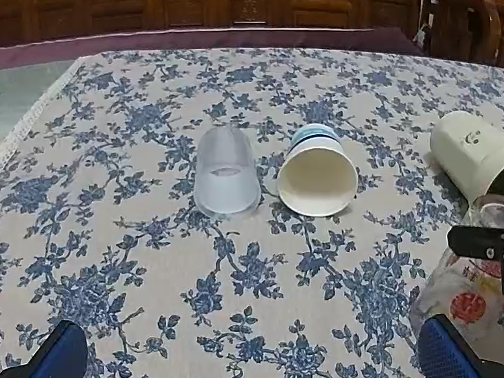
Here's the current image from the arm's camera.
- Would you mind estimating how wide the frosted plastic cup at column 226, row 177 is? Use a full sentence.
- The span of the frosted plastic cup at column 226, row 177 from edge to edge is 55 mm.
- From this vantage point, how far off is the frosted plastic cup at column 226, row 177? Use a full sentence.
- In this image, the depth of the frosted plastic cup at column 226, row 177 is roughly 363 mm.
